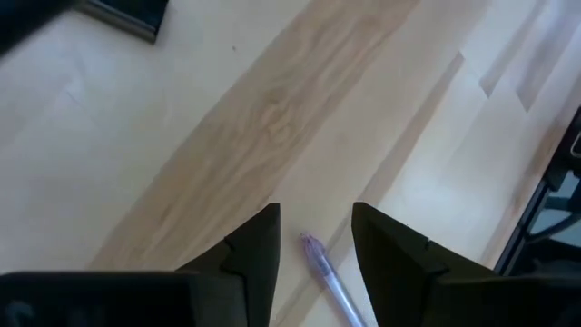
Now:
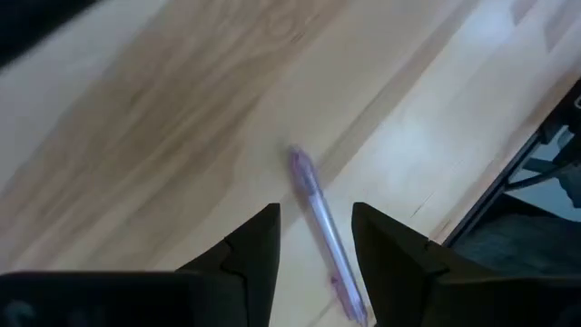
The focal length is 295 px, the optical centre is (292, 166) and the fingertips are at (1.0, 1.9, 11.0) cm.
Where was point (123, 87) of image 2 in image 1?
[158, 203]
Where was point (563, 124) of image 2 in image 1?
[568, 169]
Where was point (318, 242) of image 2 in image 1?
[338, 317]
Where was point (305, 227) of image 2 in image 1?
[325, 306]
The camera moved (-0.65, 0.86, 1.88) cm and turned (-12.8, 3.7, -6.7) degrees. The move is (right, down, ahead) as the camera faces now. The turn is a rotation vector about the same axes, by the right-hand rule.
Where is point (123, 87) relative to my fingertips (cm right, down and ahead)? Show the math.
Same point in image 1: (158, 203)
Lens distortion: small
With the camera's turn undone = (158, 203) rotated by (12.8, -3.7, 6.7) degrees = (134, 119)
Parallax in y = 119 − 87 = 32 px
Pixels from centre = 119 − 166 = -47 px
Depth = (focal length × move down − pixels from centre × move ahead) ÷ parallax = (295 × 0.86 − (-47) × 1.88) ÷ 32 = (253.7 − (-88.36)) ÷ 32 = 342.06 ÷ 32 = 10.7 cm
Right of the camera = (x − centre x) × depth ÷ focal length = (123 − 292) × 10.7 ÷ 295 = -6.1 cm
Down from the camera = (y − centre y) × depth ÷ focal length = (87 − 166) × 10.7 ÷ 295 = -2.9 cm
From the fingertips = (right, down, depth) − fingertips = (-6.1, -2.9, 10.7) − (1.0, 1.9, 11.0) = (-7.1, -4.8, -0.3) cm
Would closing now pinch that exact spot? no
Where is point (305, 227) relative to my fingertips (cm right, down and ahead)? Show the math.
Same point in image 1: (325, 306)
Lens distortion: small
With the camera's turn undone = (325, 306) rotated by (12.8, -3.7, 6.7) degrees = (292, 233)
Parallax in x = 292 − 305 = -13 px
Pixels from centre = 292 − 292 = 0 px
Depth = (focal length × move right − pixels from centre × move ahead) ÷ parallax = (295 × (-0.65) − 0 × 1.88) ÷ (-13) = (-191.75 − 0) ÷ (-13) = -191.75 ÷ (-13) = 14.8 cm
Right of the camera = (x − centre x) × depth ÷ focal length = (305 − 292) × 14.8 ÷ 295 = 0.7 cm
Down from the camera = (y − centre y) × depth ÷ focal length = (227 − 166) × 14.8 ÷ 295 = 3.1 cm
From the fingertips = (right, down, depth) − fingertips = (0.7, 3.1, 14.8) − (1.0, 1.9, 11.0) = (-0.3, 1.2, 3.8) cm
Would closing now pinch that exact spot? no
